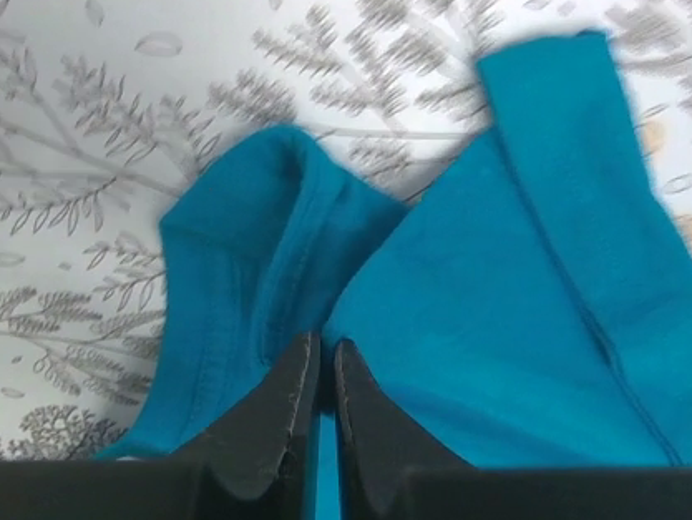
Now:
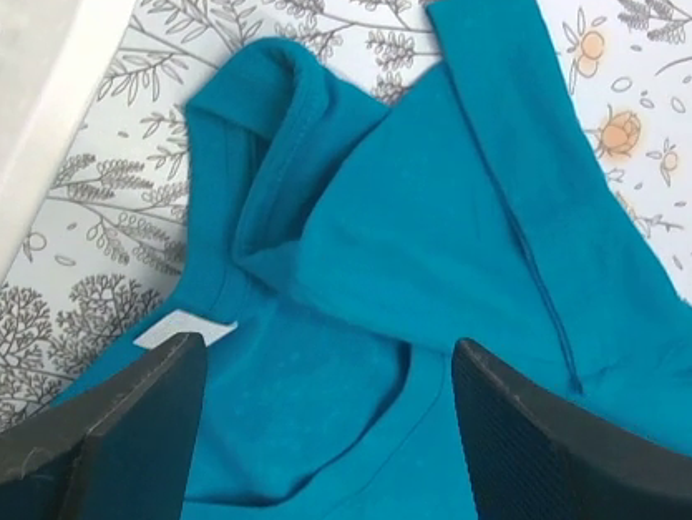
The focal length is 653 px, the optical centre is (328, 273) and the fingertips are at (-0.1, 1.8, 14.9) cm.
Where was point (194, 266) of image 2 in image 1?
[160, 393]
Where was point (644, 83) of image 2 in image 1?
out of view
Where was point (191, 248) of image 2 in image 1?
[159, 375]
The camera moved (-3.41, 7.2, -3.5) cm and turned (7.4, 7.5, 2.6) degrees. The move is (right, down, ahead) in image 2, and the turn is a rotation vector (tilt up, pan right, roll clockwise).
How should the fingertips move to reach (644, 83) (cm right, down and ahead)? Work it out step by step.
Match in image 1: out of view, so can't triangulate
Estimated depth ≈ 26.7 cm
Right of the camera ≈ 13.1 cm
Down from the camera ≈ -7.8 cm
From the fingertips = (right, down, depth) - fingertips = (13.1, -7.8, 26.7) - (-0.1, 1.8, 14.9) = (13.2, -9.6, 11.8) cm
Would closing now pinch that exact spot? no
